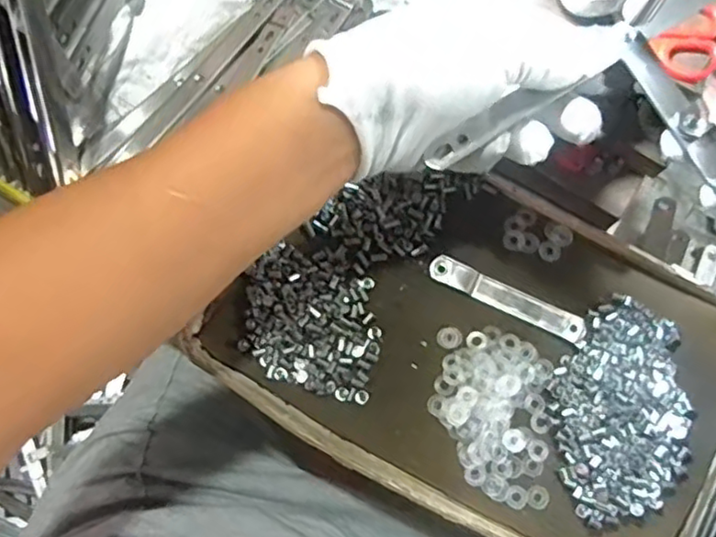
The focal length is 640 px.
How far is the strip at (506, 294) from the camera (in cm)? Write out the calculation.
Endpoints: (429, 263), (585, 334)
Physical size: about 10.4 cm
Apparent size = sqrt((585 - 429)^2 + (334 - 263)^2) = 171 px
Distance from the camera = focal length * physical size / apparent size = 640 * 10.4 / 171 = 38.9 cm
